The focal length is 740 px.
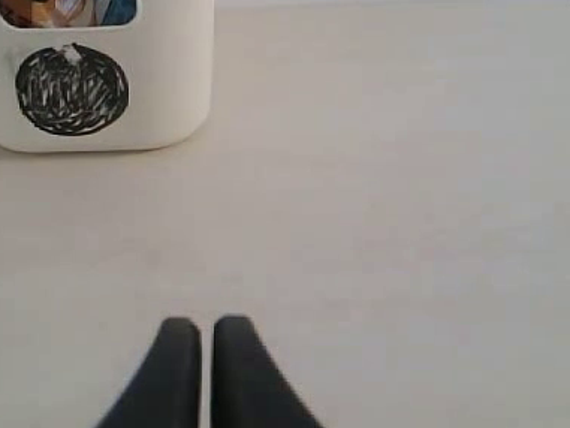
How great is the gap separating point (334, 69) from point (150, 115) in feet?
0.58

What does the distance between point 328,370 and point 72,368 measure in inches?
4.60

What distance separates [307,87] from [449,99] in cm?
10.1

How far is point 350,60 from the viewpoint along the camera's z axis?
0.58 m

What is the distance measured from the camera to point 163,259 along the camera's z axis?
0.40 metres

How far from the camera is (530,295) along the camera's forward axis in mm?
385

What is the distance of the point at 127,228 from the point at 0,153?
12.0 centimetres

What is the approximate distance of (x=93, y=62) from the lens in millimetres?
418

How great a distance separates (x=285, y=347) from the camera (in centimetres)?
35.1

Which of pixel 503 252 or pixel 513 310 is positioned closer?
pixel 513 310

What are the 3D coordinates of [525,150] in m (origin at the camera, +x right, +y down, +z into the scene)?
(0.152, -0.041, 0.486)

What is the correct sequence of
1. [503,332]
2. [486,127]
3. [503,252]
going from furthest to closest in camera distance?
[486,127]
[503,252]
[503,332]

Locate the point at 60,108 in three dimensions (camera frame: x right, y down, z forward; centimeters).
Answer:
(-13.7, -6.4, 43.8)

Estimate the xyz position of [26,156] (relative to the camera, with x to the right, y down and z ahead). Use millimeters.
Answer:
(-168, -37, 465)

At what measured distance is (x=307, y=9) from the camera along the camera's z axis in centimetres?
65.4

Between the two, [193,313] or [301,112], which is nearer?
[193,313]

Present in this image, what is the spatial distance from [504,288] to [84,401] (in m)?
0.21

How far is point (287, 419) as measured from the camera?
87 millimetres

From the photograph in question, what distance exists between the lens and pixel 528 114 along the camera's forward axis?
521 millimetres

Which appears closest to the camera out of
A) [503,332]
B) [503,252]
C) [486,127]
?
[503,332]

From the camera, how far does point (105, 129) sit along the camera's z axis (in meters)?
0.45

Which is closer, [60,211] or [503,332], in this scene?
[503,332]

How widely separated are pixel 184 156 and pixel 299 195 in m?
0.08
